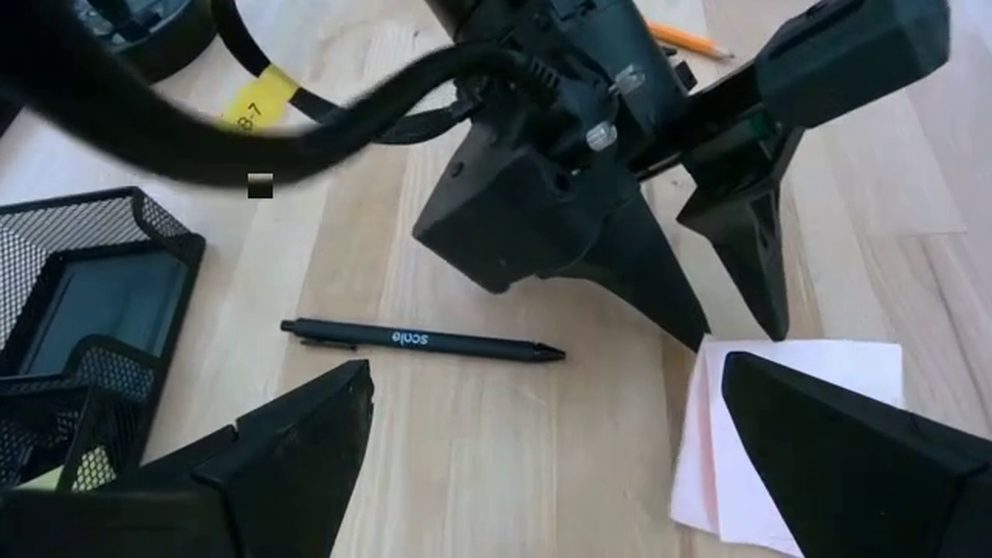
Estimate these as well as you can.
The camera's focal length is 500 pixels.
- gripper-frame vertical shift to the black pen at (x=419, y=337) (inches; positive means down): 2.0
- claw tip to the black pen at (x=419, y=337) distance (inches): 5.6
